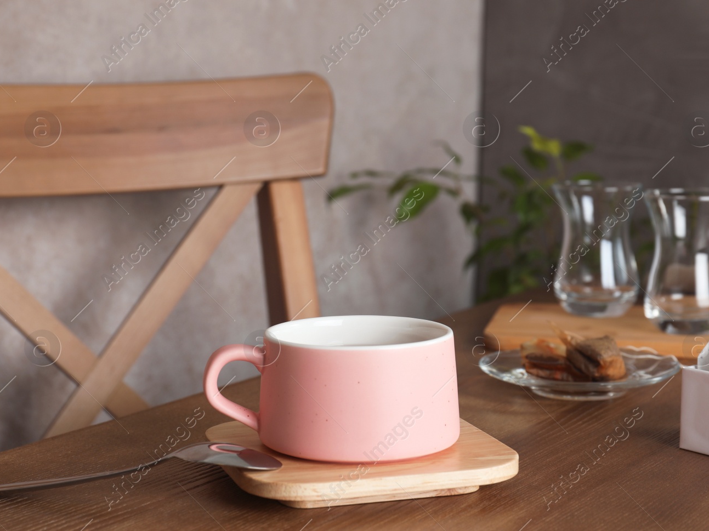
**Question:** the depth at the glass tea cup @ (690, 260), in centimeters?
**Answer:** 86.9 centimeters

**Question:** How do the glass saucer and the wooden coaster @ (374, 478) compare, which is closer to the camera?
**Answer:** the wooden coaster

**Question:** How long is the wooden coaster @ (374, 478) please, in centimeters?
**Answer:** 14.0 centimeters

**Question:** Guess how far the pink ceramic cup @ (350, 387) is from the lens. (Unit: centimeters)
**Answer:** 53.6 centimeters

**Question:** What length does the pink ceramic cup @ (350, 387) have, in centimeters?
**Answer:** 12.4 centimeters

